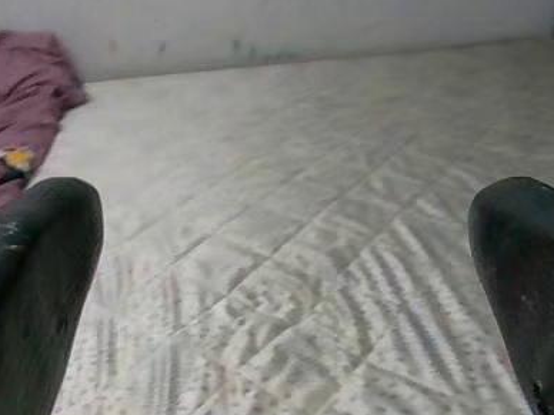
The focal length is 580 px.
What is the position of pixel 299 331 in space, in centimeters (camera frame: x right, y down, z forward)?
(2.3, 13.4, 64.2)

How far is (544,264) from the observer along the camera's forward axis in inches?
3.16

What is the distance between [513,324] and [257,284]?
2.057 feet

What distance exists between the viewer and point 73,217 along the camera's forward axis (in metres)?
0.090

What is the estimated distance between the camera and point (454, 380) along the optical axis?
581 mm

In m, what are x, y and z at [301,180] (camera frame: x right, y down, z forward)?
(0.038, -0.043, 0.922)

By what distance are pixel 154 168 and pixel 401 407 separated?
0.586 m

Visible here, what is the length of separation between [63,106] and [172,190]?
43.8 centimetres

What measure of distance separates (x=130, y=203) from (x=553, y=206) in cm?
83.9

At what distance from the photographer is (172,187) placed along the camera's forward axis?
920 millimetres

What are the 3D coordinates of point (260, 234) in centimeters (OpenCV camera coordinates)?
(-2.3, 3.6, 79.9)

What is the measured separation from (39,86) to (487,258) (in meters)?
1.229

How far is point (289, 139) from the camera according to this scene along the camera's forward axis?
1054 millimetres

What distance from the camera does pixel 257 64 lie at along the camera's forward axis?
1426mm

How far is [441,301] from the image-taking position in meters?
0.674

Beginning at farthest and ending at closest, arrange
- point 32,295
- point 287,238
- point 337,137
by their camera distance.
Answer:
1. point 337,137
2. point 287,238
3. point 32,295

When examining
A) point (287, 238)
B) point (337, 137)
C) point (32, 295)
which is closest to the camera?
point (32, 295)

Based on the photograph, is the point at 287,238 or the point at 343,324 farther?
the point at 287,238

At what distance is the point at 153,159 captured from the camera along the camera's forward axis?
1007 mm

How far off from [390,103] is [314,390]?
0.741m

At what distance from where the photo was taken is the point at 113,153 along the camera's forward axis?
3.379 feet

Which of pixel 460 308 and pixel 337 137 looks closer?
pixel 460 308

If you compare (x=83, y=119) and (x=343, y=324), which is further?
(x=83, y=119)
